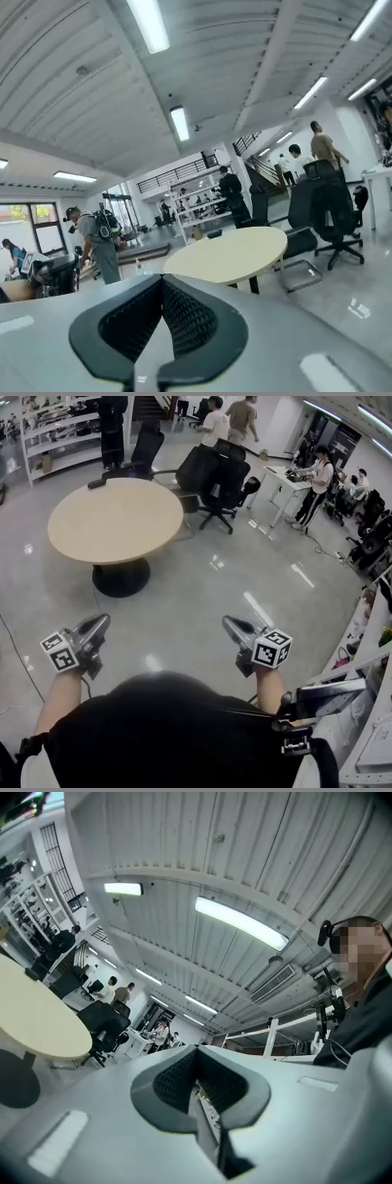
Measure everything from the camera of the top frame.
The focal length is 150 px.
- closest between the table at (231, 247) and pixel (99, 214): table at (231, 247)
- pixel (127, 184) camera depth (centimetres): 604.9
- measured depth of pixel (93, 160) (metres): 2.969
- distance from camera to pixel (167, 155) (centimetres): 456.0
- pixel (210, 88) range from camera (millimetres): 2365
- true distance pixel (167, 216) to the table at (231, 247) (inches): 202.5
